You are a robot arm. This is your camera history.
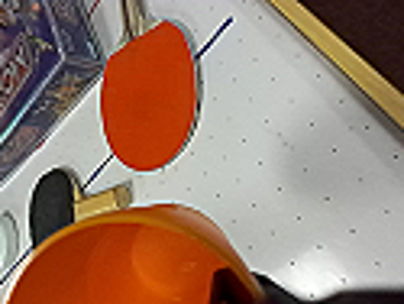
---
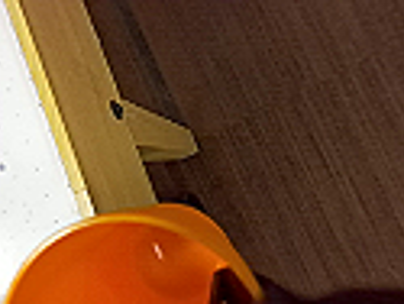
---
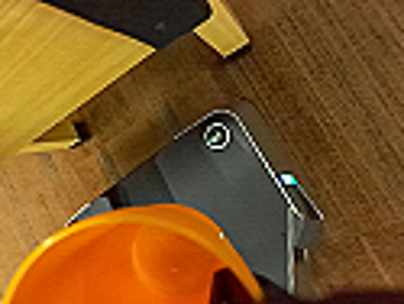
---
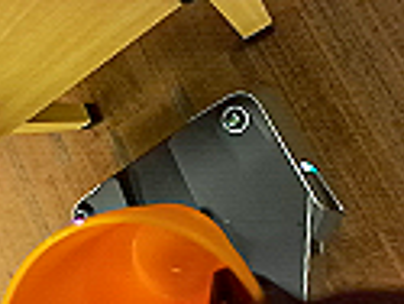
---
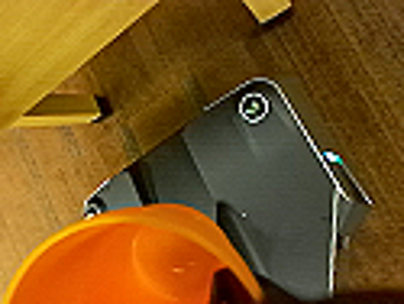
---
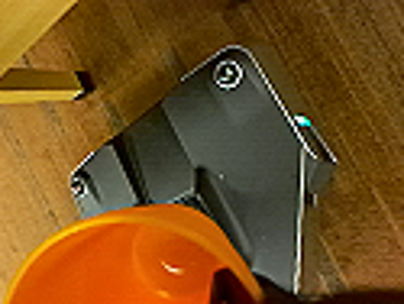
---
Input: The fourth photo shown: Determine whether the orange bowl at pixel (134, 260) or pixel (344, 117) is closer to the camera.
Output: the orange bowl at pixel (134, 260)
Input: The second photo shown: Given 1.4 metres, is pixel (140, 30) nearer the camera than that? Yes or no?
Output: yes
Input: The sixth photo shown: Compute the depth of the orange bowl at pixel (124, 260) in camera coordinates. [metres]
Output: 0.155 metres
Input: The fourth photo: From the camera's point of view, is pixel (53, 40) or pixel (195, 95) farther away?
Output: pixel (195, 95)
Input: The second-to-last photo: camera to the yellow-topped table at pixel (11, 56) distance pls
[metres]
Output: 0.198 metres
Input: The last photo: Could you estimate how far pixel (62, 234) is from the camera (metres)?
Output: 0.124 metres
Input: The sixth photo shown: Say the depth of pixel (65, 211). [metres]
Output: 1.309 metres
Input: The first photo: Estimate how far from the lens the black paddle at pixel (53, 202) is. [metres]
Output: 0.431 metres
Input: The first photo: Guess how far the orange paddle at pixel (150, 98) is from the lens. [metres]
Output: 0.317 metres
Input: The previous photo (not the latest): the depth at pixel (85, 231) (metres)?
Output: 0.124 metres
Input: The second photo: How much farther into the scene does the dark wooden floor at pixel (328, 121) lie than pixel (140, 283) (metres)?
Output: 0.748 metres
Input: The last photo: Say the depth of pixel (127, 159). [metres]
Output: 0.765 metres
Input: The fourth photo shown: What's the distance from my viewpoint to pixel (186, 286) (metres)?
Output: 0.159 metres
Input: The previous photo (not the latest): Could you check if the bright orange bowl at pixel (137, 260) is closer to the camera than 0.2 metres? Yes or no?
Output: yes
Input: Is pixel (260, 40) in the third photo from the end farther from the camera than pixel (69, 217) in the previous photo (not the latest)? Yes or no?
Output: no
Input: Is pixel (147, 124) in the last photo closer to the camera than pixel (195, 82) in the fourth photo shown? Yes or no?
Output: yes
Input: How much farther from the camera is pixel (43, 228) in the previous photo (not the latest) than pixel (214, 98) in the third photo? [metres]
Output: 0.494 metres
